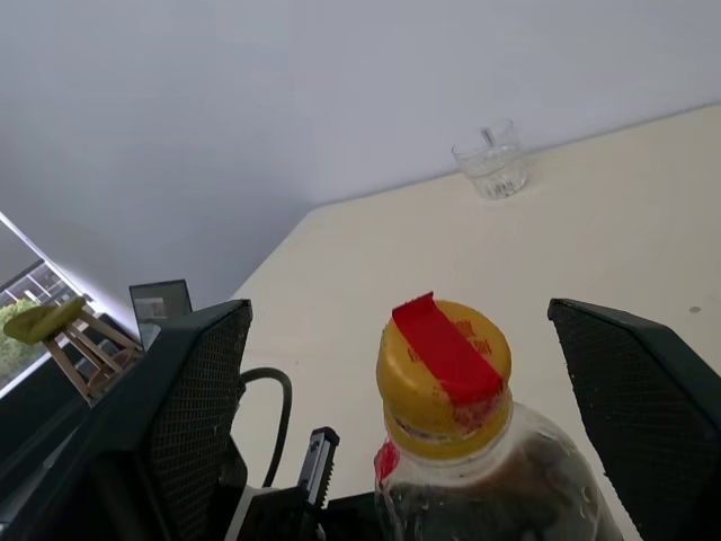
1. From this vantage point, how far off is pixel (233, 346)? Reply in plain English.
From where the picture was taken, pixel (233, 346) is about 0.091 metres away.
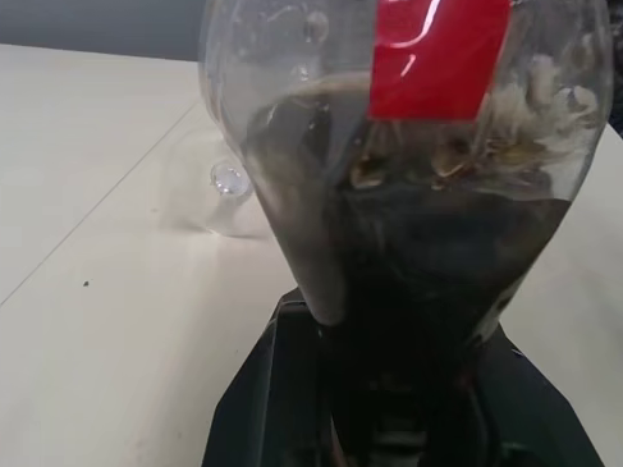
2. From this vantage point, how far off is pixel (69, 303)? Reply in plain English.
From where the picture was taken, pixel (69, 303) is about 0.247 metres away.
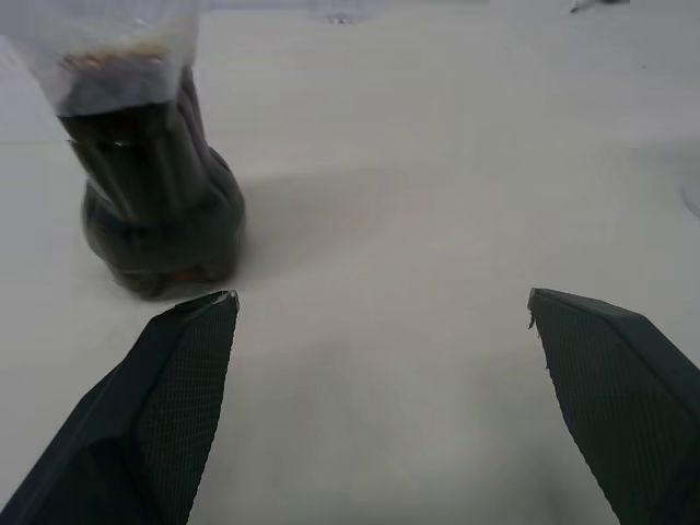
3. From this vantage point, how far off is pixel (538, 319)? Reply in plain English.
From where the picture was taken, pixel (538, 319) is about 0.095 metres away.
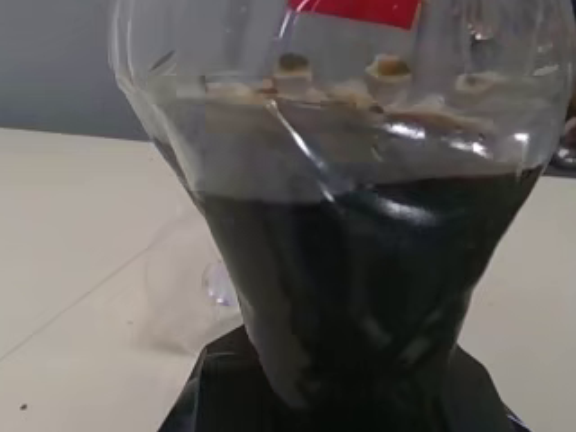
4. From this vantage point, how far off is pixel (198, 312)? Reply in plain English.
From where the picture was taken, pixel (198, 312) is about 0.336 metres away.
